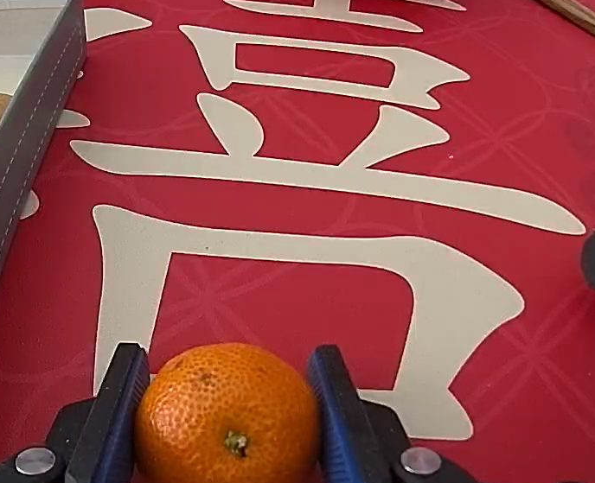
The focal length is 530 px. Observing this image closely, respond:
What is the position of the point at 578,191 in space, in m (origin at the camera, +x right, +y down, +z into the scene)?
(0.114, -0.019, 0.192)

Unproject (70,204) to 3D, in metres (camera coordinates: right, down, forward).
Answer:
(-0.070, -0.011, 0.154)

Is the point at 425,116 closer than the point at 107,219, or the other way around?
the point at 107,219

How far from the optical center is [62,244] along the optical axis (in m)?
0.145

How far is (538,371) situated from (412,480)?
8.3 centimetres

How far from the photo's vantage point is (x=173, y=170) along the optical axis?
16.9 cm

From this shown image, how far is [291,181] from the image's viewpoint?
0.172m

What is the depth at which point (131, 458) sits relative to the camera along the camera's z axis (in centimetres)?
9.1

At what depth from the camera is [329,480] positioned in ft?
0.303

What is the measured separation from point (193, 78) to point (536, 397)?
0.167 m

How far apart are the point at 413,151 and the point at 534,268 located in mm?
61

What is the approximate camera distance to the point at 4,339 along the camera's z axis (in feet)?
0.406

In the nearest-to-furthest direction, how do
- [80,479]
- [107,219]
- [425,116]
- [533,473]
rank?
[80,479]
[533,473]
[107,219]
[425,116]

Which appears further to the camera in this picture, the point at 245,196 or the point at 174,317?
the point at 245,196

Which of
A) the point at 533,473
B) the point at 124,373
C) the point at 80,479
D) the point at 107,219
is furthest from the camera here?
the point at 107,219

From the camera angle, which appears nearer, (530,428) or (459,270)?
(530,428)

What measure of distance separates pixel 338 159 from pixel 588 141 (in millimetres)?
126

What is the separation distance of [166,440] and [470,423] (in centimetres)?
8.1

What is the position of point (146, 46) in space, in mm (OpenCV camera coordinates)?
(-64, -85, 213)

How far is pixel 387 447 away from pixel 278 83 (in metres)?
0.155

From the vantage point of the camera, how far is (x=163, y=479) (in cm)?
8.9

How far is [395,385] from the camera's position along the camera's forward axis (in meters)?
0.133

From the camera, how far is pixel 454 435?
12.6 centimetres
